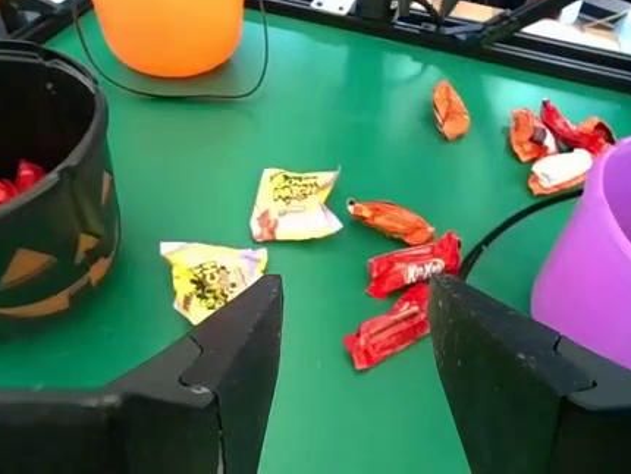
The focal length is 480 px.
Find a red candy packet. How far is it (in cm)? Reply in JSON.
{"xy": [398, 327], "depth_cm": 32.5}
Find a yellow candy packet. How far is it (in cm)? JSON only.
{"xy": [294, 217], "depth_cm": 38.4}
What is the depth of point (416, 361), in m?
0.326
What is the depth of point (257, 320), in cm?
7.9
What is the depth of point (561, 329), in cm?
29.7
